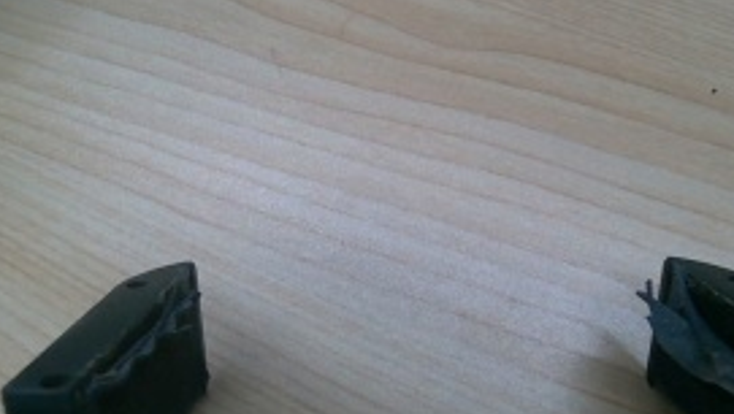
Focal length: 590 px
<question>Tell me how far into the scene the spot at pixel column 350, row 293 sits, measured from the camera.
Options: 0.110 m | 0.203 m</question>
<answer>0.110 m</answer>
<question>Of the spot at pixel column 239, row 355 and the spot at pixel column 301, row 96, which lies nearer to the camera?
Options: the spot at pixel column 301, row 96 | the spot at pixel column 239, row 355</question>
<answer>the spot at pixel column 239, row 355</answer>
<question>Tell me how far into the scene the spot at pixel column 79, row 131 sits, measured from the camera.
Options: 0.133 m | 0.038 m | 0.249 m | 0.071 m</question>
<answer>0.133 m</answer>
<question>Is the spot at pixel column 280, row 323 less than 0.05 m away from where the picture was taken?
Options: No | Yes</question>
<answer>No</answer>
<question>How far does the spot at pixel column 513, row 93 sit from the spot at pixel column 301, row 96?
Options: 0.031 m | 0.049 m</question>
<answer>0.049 m</answer>
